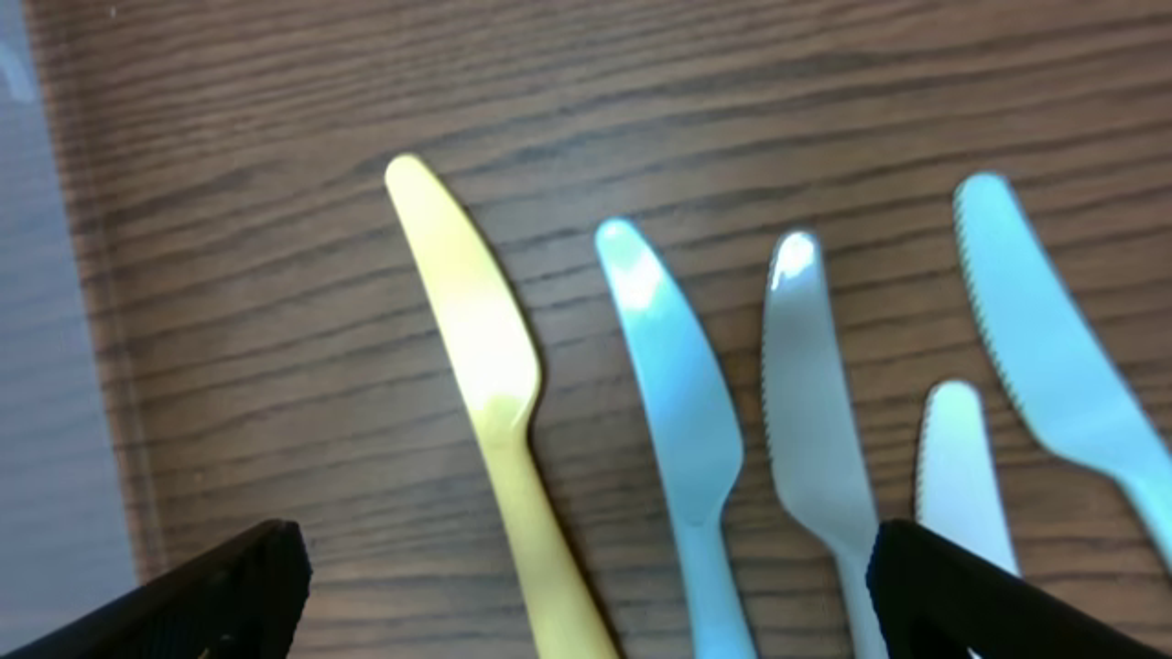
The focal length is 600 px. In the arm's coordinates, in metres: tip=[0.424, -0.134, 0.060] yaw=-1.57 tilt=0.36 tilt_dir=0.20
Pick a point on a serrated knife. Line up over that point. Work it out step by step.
Serrated knife: at (698, 442)
Going straight down, the gripper lands at: (599, 437)
Offset right in the picture ≈ 0.026 m
Offset up in the picture ≈ 0.000 m
Picture right, in the arm's axes = (cos(yaw), sin(yaw)) = (cos(-1.57), sin(-1.57)) = (0.001, -1.000)
Picture up, in the arm's axes = (-sin(yaw), cos(yaw)) = (1.000, 0.001)
Move = offset right * picture right + offset up * picture up = 0.026 * (0.001, -1.000) + 0.000 * (1.000, 0.001) = (0.000, -0.026) m
New position = tip + move = (0.424, -0.134) + (0.000, -0.026) = (0.424, -0.160) m
Distance to move = sqrt(0.000^2 + (-0.026)^2) = 0.026 m
Lined up before the move (within 0.02 m)? 0.026 >= 0.02, so no
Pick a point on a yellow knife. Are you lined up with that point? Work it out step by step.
Yellow knife: at (473, 304)
Going straight down, the gripper lands at: (599, 437)
Offset right in the picture ≈ -0.035 m
Offset up in the picture ≈ 0.036 m
Picture right, in the arm's axes = (cos(yaw), sin(yaw)) = (cos(-1.57), sin(-1.57)) = (0.001, -1.000)
Picture up, in the arm's axes = (-sin(yaw), cos(yaw)) = (1.000, 0.001)
Move = offset right * picture right + offset up * picture up = -0.035 * (0.001, -1.000) + 0.036 * (1.000, 0.001) = (0.036, 0.035) m
New position = tip + move = (0.424, -0.134) + (0.036, 0.035) = (0.460, -0.099) m
Distance to move = sqrt(0.036^2 + 0.035^2) = 0.050 m
Lined up (within 0.02 m)? 0.050 >= 0.02, so no
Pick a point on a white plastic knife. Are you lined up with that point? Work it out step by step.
White plastic knife: at (958, 496)
Going straight down, the gripper lands at: (599, 437)
Offset right in the picture ≈ 0.093 m
Offset up in the picture ≈ -0.013 m
Picture right, in the arm's axes = (cos(yaw), sin(yaw)) = (cos(-1.57), sin(-1.57)) = (0.001, -1.000)
Picture up, in the arm's axes = (-sin(yaw), cos(yaw)) = (1.000, 0.001)
Move = offset right * picture right + offset up * picture up = 0.093 * (0.001, -1.000) + (-0.013) * (1.000, 0.001) = (-0.013, -0.093) m
New position = tip + move = (0.424, -0.134) + (-0.013, -0.093) = (0.411, -0.227) m
Distance to move = sqrt((-0.013)^2 + (-0.093)^2) = 0.094 m
Lined up (within 0.02 m)? 0.094 >= 0.02, so no
